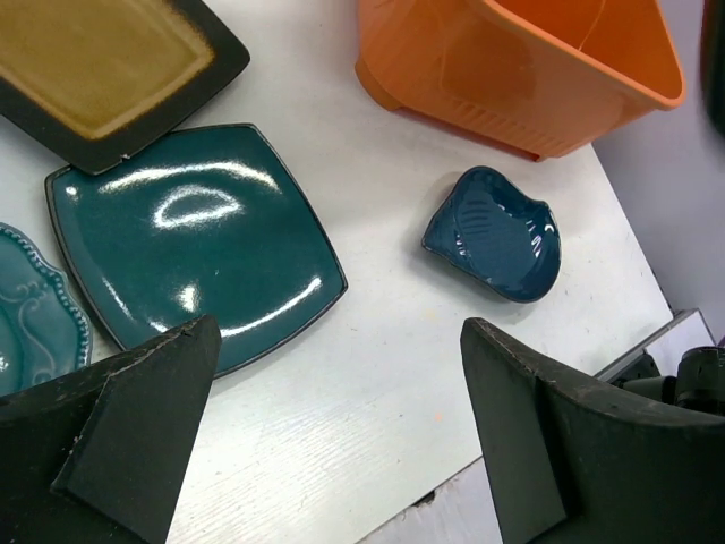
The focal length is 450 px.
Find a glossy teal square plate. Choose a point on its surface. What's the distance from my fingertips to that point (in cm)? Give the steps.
Where the fingertips would meet: at (337, 326), depth ≈ 14.9 cm
Glossy teal square plate: at (197, 227), depth ≈ 33.5 cm
Ahead = object depth - fingertip depth = 33.5 - 14.9 = 18.6 cm
Right of the fingertips ≈ -11.2 cm
Down from the fingertips ≈ -5.4 cm
Distance = sqrt(ahead^2 + right^2 + down^2) = sqrt(18.6^2 + (-11.2)^2 + (-5.4)^2) = 22.4 cm
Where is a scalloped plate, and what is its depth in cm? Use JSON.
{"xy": [43, 325], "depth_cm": 27.0}
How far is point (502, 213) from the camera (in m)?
0.52
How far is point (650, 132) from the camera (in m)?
0.69
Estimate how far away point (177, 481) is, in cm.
11.8
